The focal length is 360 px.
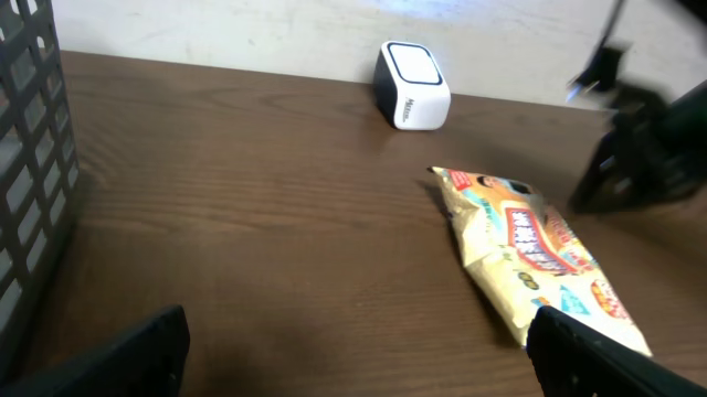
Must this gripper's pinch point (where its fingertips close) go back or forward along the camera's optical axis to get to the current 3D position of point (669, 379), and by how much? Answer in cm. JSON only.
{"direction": "back", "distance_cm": 3.5}

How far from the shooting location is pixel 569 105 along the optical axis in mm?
762

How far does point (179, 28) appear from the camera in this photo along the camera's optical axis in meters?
0.50

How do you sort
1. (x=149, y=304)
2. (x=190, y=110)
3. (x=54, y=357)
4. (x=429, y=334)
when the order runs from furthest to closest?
(x=190, y=110)
(x=429, y=334)
(x=149, y=304)
(x=54, y=357)

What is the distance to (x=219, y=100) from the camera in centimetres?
46.4

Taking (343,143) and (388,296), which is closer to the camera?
(388,296)

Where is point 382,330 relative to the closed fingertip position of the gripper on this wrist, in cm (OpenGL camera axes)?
(2.1, -6.3, -17.0)

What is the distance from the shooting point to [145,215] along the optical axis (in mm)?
297

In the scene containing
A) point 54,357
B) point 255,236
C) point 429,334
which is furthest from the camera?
point 255,236

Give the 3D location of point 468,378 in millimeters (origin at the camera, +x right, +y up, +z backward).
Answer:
(80, -126, -251)

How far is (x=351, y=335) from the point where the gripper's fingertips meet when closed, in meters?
0.17

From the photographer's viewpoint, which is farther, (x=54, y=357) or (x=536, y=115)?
(x=536, y=115)

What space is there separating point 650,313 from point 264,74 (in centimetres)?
56.5

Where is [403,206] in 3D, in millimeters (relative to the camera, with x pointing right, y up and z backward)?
(51, -7, -383)

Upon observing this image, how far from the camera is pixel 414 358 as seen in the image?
25.3 cm

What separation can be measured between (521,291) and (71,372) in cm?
27.6

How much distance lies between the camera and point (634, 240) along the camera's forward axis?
0.43 m

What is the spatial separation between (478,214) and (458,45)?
40.5 cm

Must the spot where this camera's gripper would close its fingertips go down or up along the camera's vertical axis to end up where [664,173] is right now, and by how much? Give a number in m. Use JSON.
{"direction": "up", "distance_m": 0.052}

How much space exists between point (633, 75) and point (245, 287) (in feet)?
2.89

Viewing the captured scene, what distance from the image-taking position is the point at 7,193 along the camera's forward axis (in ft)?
0.55

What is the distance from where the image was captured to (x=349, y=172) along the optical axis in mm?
409

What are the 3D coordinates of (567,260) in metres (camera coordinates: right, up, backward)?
(0.188, -0.054, -0.316)

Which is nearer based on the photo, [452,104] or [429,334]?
[429,334]

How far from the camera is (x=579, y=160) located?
572 millimetres

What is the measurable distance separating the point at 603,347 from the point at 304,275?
0.24m

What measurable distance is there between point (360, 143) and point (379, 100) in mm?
122
